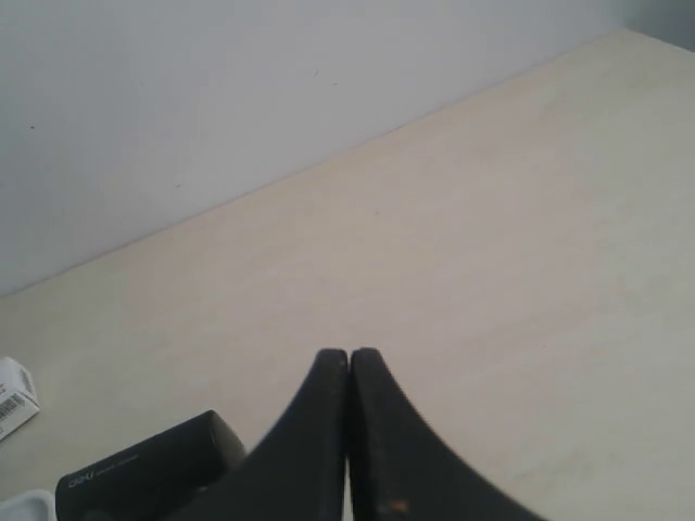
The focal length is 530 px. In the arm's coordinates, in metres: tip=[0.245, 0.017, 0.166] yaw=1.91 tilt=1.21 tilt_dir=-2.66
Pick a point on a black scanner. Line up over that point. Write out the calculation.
Black scanner: pixel (153, 473)
Spot straight below the gripper: below the picture
Error right in the picture ≈ -0.166 m
Error up in the picture ≈ 0.066 m
Picture right, in the arm's axes = (cos(yaw), sin(yaw)) = (cos(1.91), sin(1.91)) = (-0.333, 0.943)
Picture up, in the arm's axes = (-sin(yaw), cos(yaw)) = (-0.943, -0.333)
Move = error right * picture right + error up * picture up = -0.166 * (-0.333, 0.943) + 0.066 * (-0.943, -0.333) = (-0.007, -0.179) m
Goal = tip + move = (0.245, 0.017) + (-0.007, -0.179) = (0.238, -0.162) m
Length of the move = sqrt((-0.007)^2 + (-0.179)^2) = 0.179 m
Lined up already (within 0.02 m)? 0.179 >= 0.02, so no
